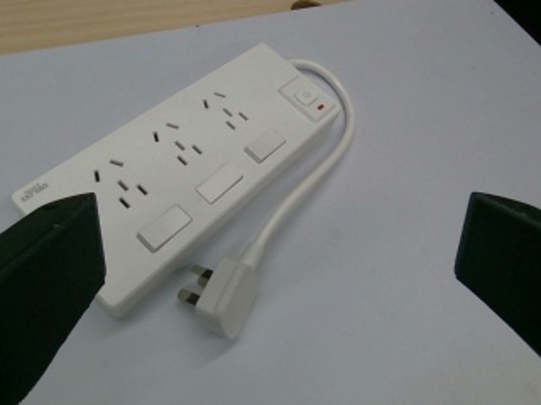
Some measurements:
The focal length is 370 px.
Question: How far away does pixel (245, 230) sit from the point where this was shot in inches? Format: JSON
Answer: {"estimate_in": 9.4}

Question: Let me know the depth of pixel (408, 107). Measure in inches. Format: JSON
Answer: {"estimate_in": 13.2}

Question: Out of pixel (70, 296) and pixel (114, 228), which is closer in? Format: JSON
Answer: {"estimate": "pixel (70, 296)"}

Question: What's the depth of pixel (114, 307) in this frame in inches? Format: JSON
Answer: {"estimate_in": 7.1}

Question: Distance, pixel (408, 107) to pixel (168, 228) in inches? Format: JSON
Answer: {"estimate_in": 9.7}

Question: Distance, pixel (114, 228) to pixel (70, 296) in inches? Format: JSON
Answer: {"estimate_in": 5.0}

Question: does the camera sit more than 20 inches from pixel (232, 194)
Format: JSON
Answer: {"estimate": false}

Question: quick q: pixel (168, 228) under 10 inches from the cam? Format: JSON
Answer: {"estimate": true}

